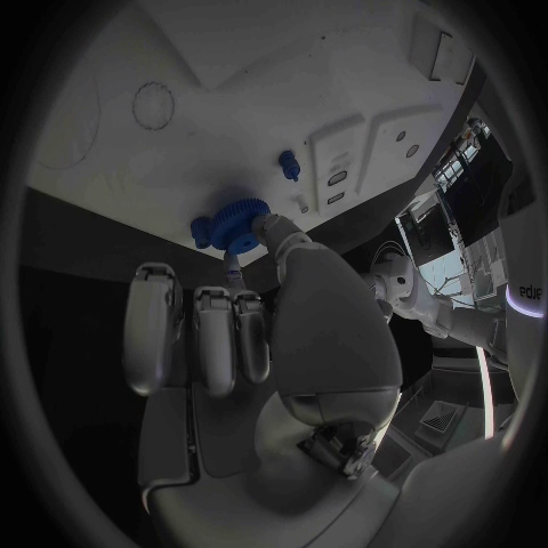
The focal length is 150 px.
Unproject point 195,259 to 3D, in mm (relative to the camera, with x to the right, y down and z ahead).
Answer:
(-110, -16, 209)

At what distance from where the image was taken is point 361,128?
9.7cm

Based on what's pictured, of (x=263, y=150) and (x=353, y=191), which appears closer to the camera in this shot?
(x=263, y=150)

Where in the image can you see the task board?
[103,194]

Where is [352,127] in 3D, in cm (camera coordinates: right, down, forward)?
(6.7, -9.7, 9.4)

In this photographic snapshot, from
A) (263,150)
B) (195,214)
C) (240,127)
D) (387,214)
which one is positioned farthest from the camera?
(387,214)

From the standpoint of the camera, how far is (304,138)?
10.4cm

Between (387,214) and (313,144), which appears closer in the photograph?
(313,144)

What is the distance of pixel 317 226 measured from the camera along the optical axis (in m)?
0.272

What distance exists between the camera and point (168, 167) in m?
0.081

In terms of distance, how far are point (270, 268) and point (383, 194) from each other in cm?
29.0

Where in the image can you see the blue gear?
[233,224]

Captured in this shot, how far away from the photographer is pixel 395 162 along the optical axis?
0.146m

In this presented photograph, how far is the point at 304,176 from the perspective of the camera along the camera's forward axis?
143mm

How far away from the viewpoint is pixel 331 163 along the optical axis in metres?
0.127

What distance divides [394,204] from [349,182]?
0.270m

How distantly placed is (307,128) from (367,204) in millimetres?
230

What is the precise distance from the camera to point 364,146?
0.121m

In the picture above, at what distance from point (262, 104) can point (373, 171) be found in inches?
6.50
